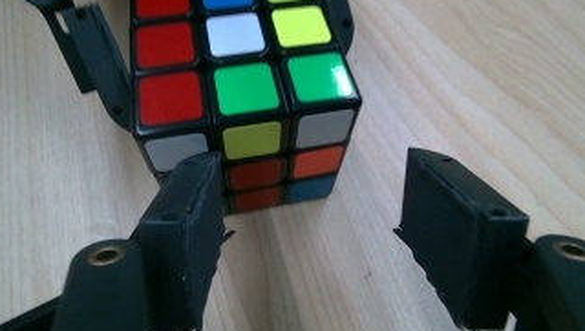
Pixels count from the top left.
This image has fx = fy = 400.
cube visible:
Yes.
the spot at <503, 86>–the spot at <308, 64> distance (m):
0.130
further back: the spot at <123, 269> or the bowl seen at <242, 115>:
Bowl not found.
